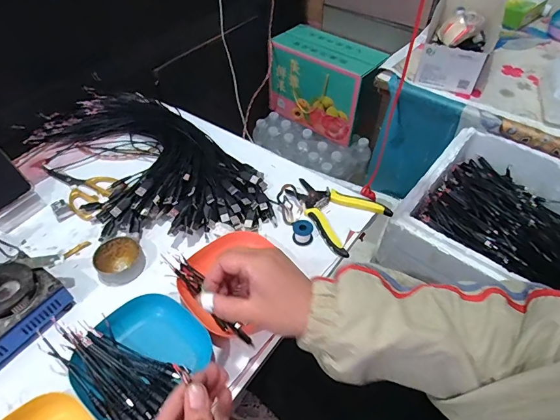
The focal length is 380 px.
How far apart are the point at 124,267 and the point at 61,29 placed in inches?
19.07

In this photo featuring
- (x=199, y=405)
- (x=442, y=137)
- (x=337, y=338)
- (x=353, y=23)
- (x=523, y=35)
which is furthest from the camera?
(x=353, y=23)

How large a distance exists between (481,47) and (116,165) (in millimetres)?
813

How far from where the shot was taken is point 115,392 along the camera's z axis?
1.306 feet

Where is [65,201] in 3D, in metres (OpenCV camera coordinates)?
(-0.347, -0.014, 0.603)

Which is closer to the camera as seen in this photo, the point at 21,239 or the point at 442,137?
the point at 21,239

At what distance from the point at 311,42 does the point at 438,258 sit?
30.01 inches

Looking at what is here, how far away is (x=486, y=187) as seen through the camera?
697mm

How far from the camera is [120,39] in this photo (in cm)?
76.8

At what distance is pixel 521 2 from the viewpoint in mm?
959

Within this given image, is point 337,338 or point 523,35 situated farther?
point 523,35

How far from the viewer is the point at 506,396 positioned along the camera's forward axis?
0.961 ft

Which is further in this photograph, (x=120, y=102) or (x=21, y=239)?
(x=120, y=102)

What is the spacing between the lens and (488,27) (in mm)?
850

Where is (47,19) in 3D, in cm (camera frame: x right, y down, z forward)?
(-42.0, -34.4, 67.3)

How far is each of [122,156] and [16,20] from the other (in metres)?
0.287

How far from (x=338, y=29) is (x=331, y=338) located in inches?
40.15

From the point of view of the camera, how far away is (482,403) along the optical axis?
314 millimetres

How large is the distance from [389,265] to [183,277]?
1.236 ft

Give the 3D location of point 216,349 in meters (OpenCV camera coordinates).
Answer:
(-0.076, 0.167, 0.448)

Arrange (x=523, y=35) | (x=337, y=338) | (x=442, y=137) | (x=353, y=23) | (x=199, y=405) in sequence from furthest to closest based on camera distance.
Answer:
(x=353, y=23) > (x=523, y=35) > (x=442, y=137) > (x=337, y=338) > (x=199, y=405)

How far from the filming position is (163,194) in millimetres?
569

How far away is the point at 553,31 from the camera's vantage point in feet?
3.106
